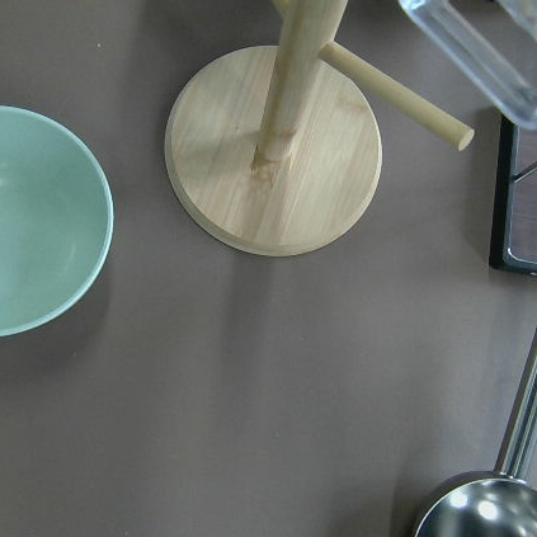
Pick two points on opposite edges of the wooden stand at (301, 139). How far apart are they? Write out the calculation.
Real size ≈ 14.3 cm
Edge pixels: (226, 56), (364, 209)
Size in pixels = sqrt((364 - 226)^2 + (209 - 56)^2) = 206 px
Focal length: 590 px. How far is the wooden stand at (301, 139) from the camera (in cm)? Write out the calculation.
Distance from the camera = focal length * real size / size in pixels = 590 * 14.3 / 206 = 41.0 cm
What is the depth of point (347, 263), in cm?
40.3
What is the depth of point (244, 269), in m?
0.395
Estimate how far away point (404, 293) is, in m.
0.403
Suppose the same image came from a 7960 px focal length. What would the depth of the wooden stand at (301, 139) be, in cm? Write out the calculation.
Distance from the camera = focal length * real size / size in pixels = 7960 * 14.3 / 206 = 552.6 cm
